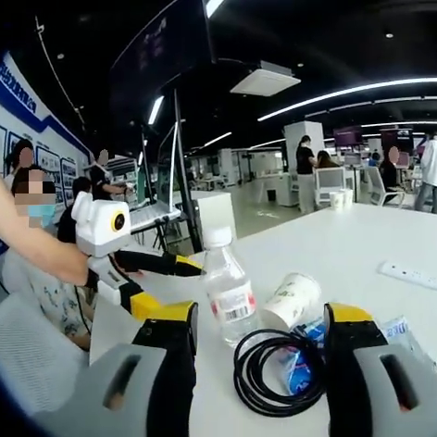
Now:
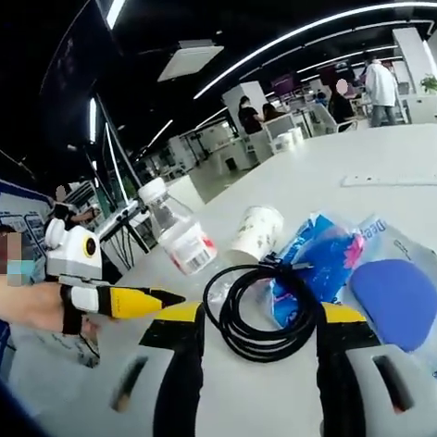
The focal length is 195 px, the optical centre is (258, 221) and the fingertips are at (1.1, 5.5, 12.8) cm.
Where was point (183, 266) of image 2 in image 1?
[221, 313]
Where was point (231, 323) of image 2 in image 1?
[251, 378]
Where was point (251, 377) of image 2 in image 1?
[251, 424]
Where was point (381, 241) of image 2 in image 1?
[398, 343]
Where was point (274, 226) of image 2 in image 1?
[311, 299]
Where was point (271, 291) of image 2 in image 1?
[294, 361]
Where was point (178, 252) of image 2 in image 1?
[221, 301]
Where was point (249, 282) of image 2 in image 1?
[276, 347]
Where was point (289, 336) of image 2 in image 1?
[295, 403]
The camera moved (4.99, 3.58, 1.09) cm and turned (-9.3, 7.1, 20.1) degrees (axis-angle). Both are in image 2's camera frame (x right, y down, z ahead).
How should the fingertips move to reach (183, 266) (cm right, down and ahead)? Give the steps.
Same point in image 1: (221, 313)
Lens distortion: too large to triangulate
Depth ≈ 20.8 cm
Right of the camera ≈ -8.6 cm
Down from the camera ≈ 5.1 cm
Offset = (right, down, depth) − fingertips = (-8.6, 5.1, 20.8) − (1.1, 5.5, 12.8) = (-9.7, -0.4, 8.0) cm
Would closing now pinch that exact spot? no
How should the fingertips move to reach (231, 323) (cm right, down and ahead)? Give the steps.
Same point in image 1: (251, 378)
Lens distortion: too large to triangulate
Depth ≈ 16.8 cm
Right of the camera ≈ -2.6 cm
Down from the camera ≈ 9.8 cm
Offset = (right, down, depth) − fingertips = (-2.6, 9.8, 16.8) − (1.1, 5.5, 12.8) = (-3.7, 4.3, 4.0) cm
Would closing now pinch that exact spot? no
